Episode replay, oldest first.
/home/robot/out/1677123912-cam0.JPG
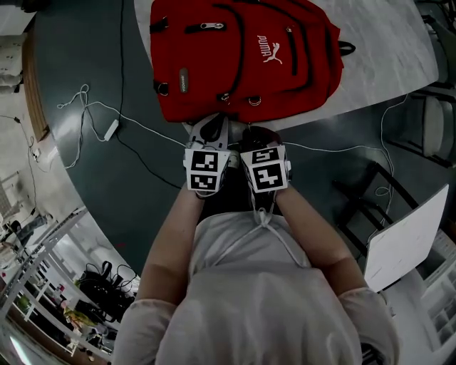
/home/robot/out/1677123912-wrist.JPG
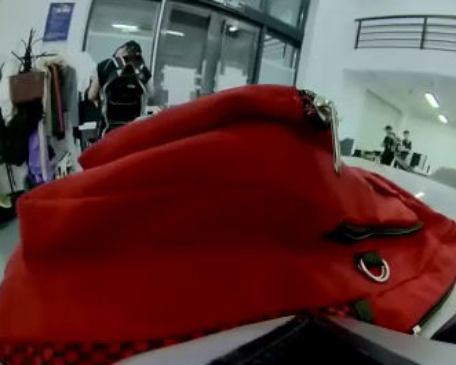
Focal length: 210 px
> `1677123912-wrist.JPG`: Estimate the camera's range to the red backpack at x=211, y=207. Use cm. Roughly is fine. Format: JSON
{"estimate_cm": 10}
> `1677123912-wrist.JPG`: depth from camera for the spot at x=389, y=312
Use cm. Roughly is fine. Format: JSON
{"estimate_cm": 9}
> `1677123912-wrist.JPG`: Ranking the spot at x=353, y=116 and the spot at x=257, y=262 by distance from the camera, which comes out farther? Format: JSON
{"estimate": "spot at x=353, y=116"}
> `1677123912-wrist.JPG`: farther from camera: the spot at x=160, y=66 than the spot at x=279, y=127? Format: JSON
{"estimate": true}
